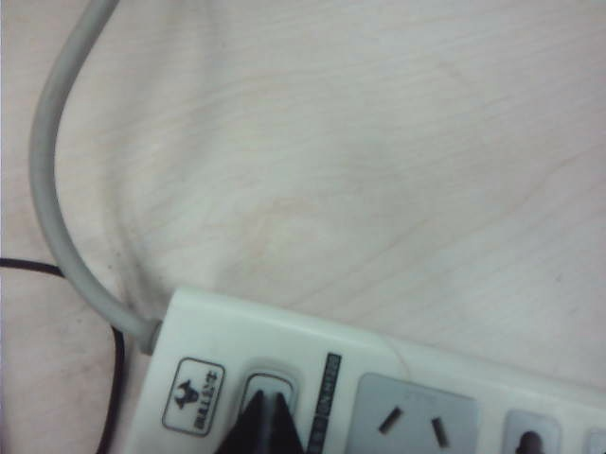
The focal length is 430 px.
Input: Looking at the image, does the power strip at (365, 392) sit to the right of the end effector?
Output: Yep.
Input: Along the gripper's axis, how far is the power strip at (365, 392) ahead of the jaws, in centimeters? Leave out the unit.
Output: 1.1
